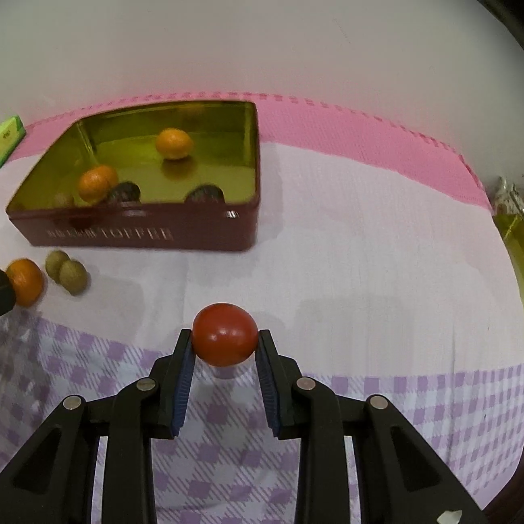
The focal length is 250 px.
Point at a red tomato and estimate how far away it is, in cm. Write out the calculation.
Location: (225, 331)
Opposite edges: (192, 334), (257, 334)
Size in the image = 257 - 192 = 65 px
Real size ~ 3.0 cm
Depth = focal length * real size / size in the image = 250 * 3.0 / 65 = 11.5 cm
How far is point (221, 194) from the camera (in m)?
0.185
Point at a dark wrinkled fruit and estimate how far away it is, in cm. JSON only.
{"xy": [204, 193], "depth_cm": 18.2}
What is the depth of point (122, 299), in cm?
17.2
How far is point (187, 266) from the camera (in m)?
0.184
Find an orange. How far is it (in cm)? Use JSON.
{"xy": [25, 275], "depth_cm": 15.5}
